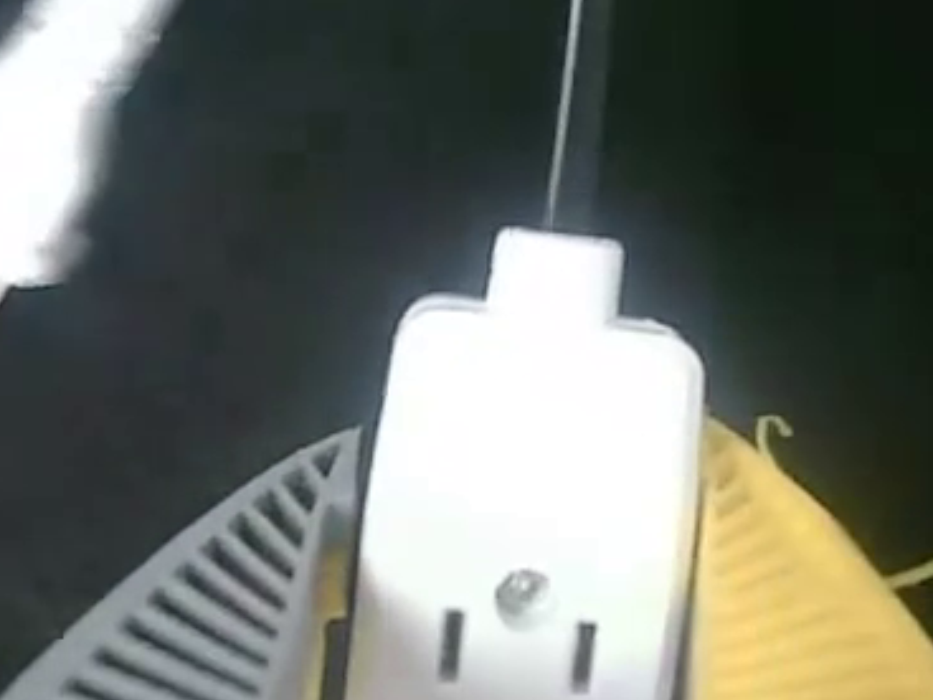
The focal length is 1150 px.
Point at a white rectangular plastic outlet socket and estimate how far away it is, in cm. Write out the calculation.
Position in the image: (531, 498)
Endpoints: (362, 529), (687, 564)
Span in the image = sqrt((687 - 362)^2 + (564 - 529)^2) = 327 px
True span: about 3.2 cm
Distance from the camera = focal length * true span / span in the image = 1150 * 3.2 / 327 = 11.3 cm
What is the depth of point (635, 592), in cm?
11.3
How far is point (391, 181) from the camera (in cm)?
15.3
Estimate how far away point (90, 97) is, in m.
0.15
